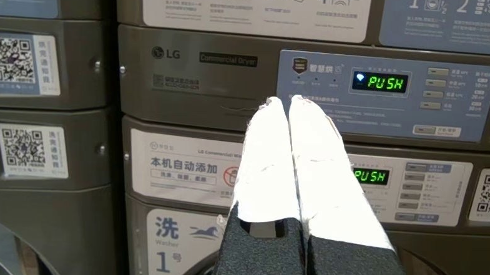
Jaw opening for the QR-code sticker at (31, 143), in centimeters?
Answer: 9.7cm.
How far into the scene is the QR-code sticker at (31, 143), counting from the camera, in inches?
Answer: 24.2in.
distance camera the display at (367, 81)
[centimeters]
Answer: 52.6cm.
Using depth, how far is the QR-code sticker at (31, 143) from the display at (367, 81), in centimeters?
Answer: 49.8cm.
